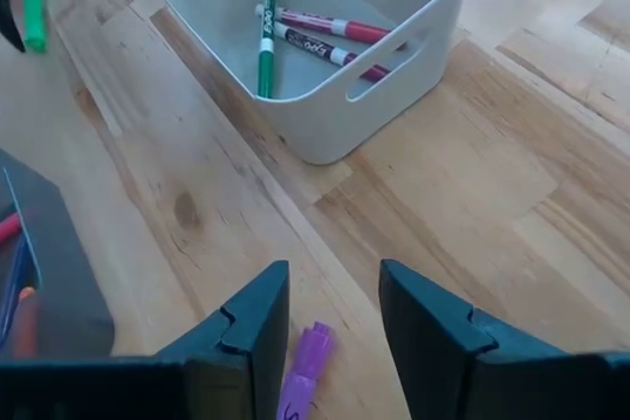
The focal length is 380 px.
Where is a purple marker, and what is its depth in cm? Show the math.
Pixel: (316, 339)
Edge pixels: (291, 368), (317, 378)
Apparent size = √((317 - 291)² + (378 - 368)²) = 28 px
Real size ≈ 1.5 cm
Depth = focal length · real size / apparent size = 380 · 1.5 / 28 = 20.4 cm
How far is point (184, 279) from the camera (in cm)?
25.8
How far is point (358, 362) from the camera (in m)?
0.21
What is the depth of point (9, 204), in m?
0.32
